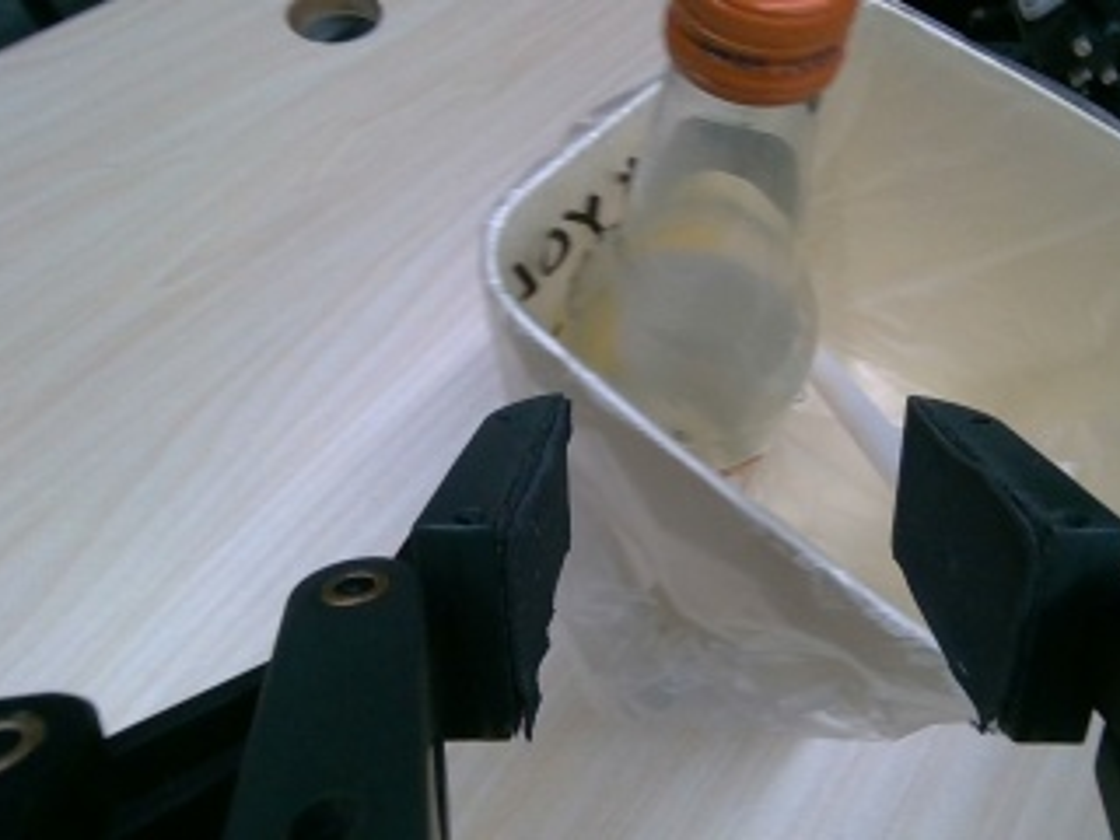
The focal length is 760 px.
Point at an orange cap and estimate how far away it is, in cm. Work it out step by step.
Position in the image: (757, 47)
Edges: (670, 52), (841, 52)
Span in pixels = 841 - 670 = 171 px
True span ≈ 2.6 cm
Depth = focal length * true span / span in pixels = 760 * 2.6 / 171 = 11.6 cm
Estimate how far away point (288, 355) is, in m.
0.307
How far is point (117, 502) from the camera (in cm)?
27.1
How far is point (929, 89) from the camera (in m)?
0.229
